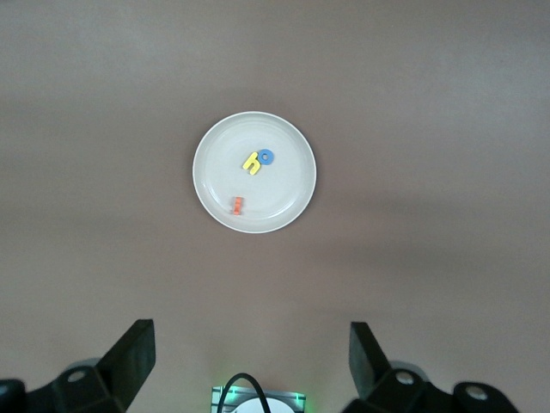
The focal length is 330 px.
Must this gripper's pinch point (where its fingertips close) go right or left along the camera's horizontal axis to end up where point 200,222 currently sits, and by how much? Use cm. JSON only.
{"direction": "left", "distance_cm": 12.3}

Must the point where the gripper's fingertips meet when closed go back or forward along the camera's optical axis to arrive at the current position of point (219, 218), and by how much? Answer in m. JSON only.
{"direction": "forward", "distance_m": 0.399}

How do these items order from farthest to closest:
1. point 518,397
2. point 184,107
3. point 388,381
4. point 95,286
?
point 518,397 → point 95,286 → point 184,107 → point 388,381

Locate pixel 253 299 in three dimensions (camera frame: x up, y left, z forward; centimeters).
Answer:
(-17.3, 4.4, 62.6)

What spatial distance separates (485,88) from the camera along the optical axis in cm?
52.1

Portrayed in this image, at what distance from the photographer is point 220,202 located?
567 mm

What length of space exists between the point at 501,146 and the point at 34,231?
0.819 meters

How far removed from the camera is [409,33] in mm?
500

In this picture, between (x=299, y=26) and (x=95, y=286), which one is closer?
(x=299, y=26)

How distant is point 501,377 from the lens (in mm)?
671

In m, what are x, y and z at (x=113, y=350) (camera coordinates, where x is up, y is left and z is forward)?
(-0.053, 0.060, 0.121)

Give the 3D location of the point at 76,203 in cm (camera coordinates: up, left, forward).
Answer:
(0.8, 35.0, 57.4)

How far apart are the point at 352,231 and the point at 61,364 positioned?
2.094 feet

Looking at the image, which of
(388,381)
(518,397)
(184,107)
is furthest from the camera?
(518,397)

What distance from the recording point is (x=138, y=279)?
615 millimetres

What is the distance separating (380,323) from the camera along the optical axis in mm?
639

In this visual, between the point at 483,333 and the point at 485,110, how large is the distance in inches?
16.67

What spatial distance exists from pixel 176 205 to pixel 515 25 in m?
0.602

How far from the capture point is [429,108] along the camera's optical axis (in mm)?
531

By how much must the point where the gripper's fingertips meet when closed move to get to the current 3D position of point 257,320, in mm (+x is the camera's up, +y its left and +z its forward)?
(-156, 27, 474)

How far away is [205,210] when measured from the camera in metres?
0.579

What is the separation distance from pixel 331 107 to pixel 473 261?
0.381m

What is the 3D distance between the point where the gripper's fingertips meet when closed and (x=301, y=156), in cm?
40.7

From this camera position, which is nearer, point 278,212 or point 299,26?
point 299,26

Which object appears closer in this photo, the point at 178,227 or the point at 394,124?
the point at 394,124

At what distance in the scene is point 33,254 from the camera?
60.0 centimetres

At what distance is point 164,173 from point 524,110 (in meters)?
0.598
